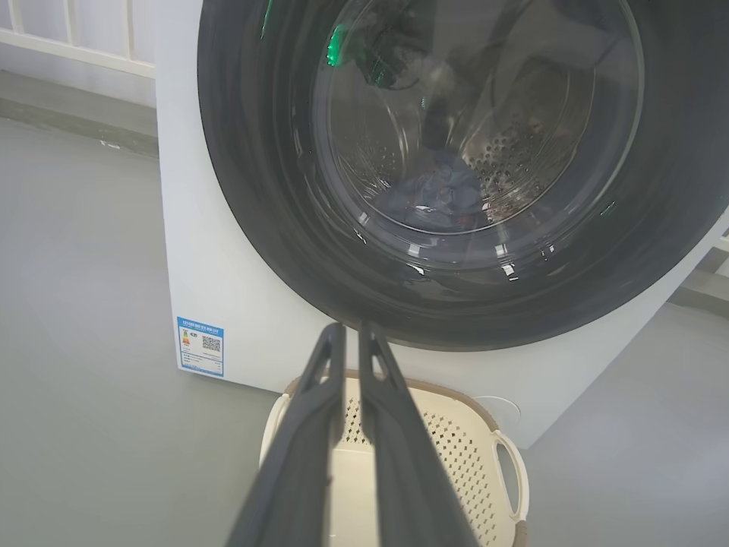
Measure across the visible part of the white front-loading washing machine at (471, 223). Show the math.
Actual size ≈ 61.0 cm
Edge pixels: (165, 223), (728, 223)
Apparent size = 728 - 165 = 563 px
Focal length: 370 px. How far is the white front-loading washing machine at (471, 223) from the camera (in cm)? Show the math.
Depth = focal length * actual size / apparent size = 370 * 61.0 / 563 = 40.1 cm
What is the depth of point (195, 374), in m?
0.605
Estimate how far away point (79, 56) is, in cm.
103.4
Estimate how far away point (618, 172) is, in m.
0.358
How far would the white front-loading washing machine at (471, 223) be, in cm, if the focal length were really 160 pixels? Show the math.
Depth = focal length * actual size / apparent size = 160 * 61.0 / 563 = 17.3 cm
